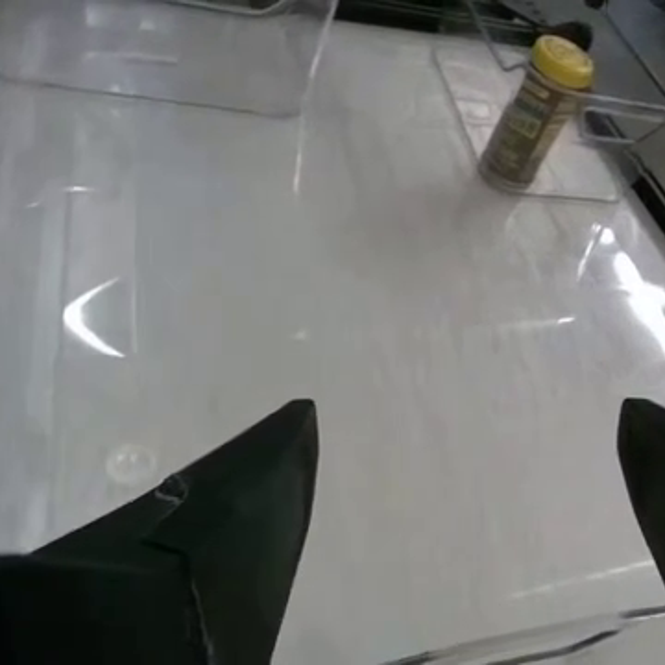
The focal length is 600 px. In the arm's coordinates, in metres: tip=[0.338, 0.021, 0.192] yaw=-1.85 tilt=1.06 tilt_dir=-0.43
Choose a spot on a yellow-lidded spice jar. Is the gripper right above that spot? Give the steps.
Yellow-lidded spice jar: pixel (542, 108)
Spot straight below the gripper: (325, 655)
Offset right in the image ≈ 0.111 m
Offset up in the image ≈ 0.360 m
Image right, in the arm's axes = (cos(yaw), sin(yaw)) = (cos(-1.85), sin(-1.85)) = (-0.276, -0.961)
Image up, in the arm's axes = (-sin(yaw), cos(yaw)) = (0.961, -0.276)
Move = offset right * image right + offset up * image up = 0.111 * (-0.276, -0.961) + 0.360 * (0.961, -0.276) = (0.315, -0.206) m
New position = tip + move = (0.338, 0.021) + (0.315, -0.206) = (0.653, -0.185) m
Distance to move = sqrt(0.315^2 + (-0.206)^2) = 0.376 m
Lined up (within 0.02 m)? 0.376 >= 0.02, so no
